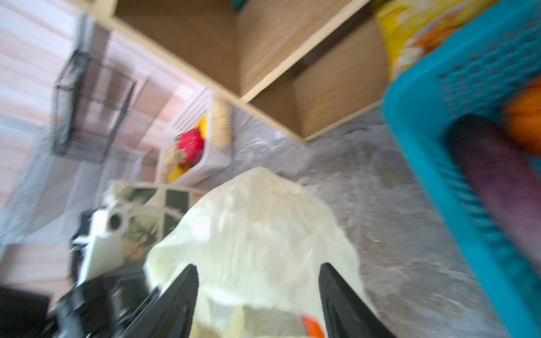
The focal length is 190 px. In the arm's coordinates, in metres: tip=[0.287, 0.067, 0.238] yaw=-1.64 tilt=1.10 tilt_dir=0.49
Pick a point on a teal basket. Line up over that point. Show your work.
Teal basket: pixel (468, 76)
Where the gripper would land: (384, 256)
Offset right in the image ≈ 0.116 m
Offset up in the image ≈ 0.142 m
Image right, in the arm's axes = (cos(yaw), sin(yaw)) = (cos(-1.64), sin(-1.64)) = (-0.069, -0.998)
Image up, in the arm's axes = (-sin(yaw), cos(yaw)) = (0.998, -0.069)
Move = offset right * image right + offset up * image up = 0.116 * (-0.069, -0.998) + 0.142 * (0.998, -0.069) = (0.134, -0.126) m
Target = tip + move = (0.287, 0.067) + (0.134, -0.126) = (0.421, -0.059) m
Length of the move = sqrt(0.134^2 + (-0.126)^2) = 0.184 m
Already lined up (within 0.02 m)? 0.184 >= 0.02, so no
